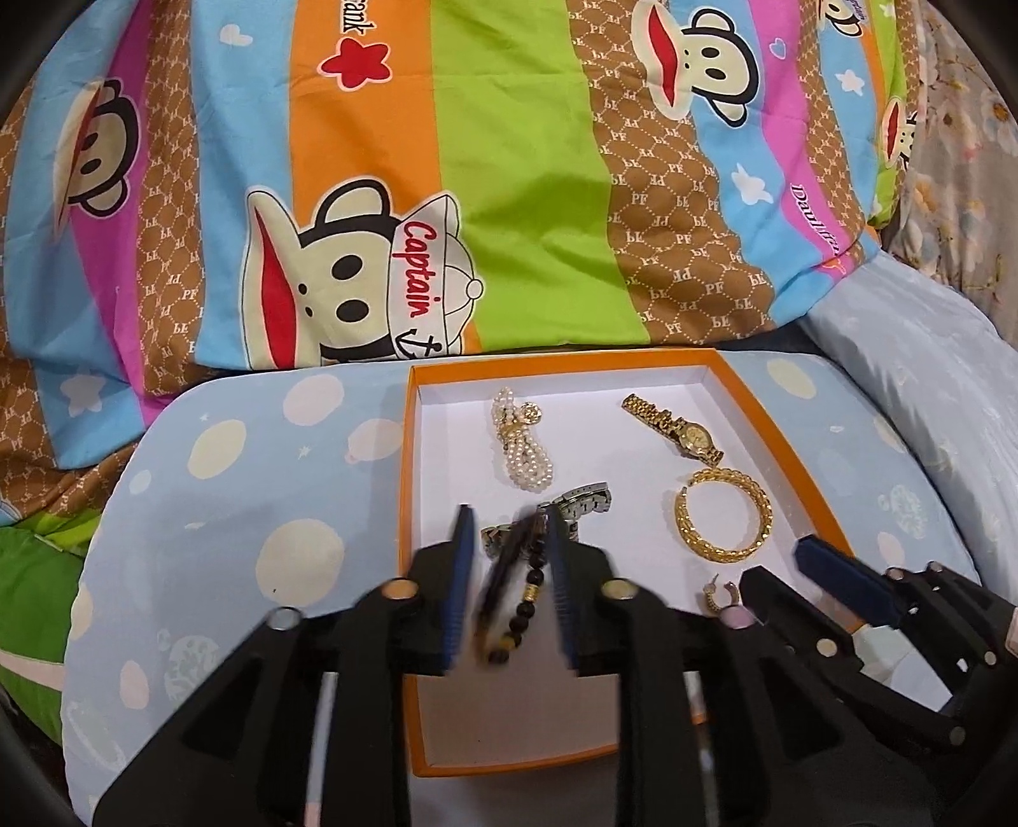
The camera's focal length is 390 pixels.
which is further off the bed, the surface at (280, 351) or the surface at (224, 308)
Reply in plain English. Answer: The surface at (224, 308) is higher.
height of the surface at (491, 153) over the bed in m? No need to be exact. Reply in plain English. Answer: Its height is 0.13 m.
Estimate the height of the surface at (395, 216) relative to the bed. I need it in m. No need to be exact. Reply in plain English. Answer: Its height is 0.08 m.
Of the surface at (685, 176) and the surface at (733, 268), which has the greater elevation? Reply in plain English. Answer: It's the surface at (685, 176).
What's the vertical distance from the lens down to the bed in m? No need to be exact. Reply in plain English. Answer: The camera is at 0.17 m.
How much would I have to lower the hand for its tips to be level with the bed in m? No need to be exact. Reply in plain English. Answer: The tips are 0.05 m up.
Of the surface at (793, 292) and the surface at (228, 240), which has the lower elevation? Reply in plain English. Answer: The surface at (793, 292) is lower.
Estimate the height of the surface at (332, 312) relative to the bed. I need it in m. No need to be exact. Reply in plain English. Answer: Its height is 0.03 m.
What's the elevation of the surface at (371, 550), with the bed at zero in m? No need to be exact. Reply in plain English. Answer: Its height is 0.00 m.
